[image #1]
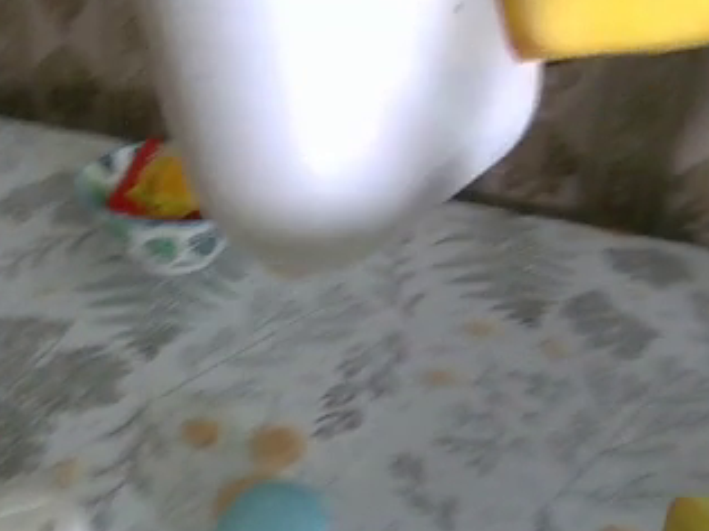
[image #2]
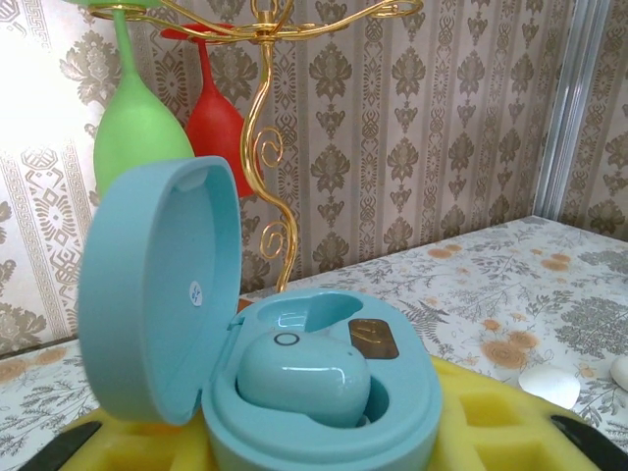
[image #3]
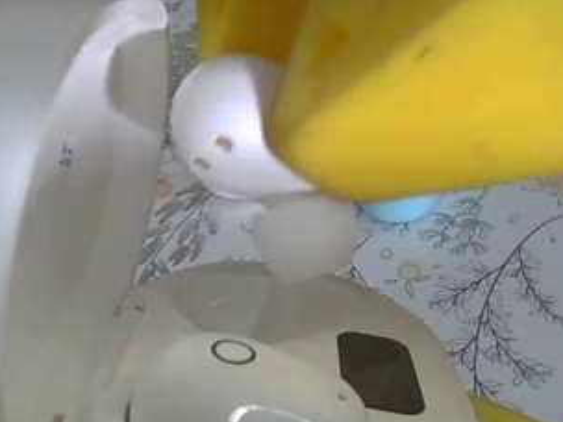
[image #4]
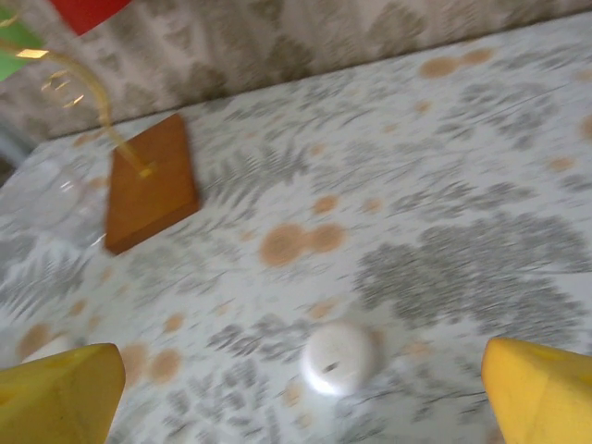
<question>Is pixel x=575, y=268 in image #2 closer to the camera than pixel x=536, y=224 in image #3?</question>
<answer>no</answer>
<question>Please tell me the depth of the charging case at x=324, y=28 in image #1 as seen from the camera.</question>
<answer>7.5 centimeters</answer>
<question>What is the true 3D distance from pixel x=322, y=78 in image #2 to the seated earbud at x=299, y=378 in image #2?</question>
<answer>52.2 centimeters</answer>
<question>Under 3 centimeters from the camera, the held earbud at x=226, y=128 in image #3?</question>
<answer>no</answer>
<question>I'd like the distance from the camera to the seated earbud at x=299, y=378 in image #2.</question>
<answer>5.6 centimeters</answer>
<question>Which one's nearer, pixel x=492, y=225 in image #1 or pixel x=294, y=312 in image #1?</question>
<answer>pixel x=294, y=312 in image #1</answer>
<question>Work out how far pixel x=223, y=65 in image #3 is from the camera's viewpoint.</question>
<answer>7.8 centimeters</answer>
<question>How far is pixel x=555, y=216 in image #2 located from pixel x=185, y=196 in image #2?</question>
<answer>97.6 centimeters</answer>
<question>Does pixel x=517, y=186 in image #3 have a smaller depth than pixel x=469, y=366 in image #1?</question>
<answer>yes</answer>
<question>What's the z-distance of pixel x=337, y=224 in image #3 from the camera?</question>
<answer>8.3 centimeters</answer>
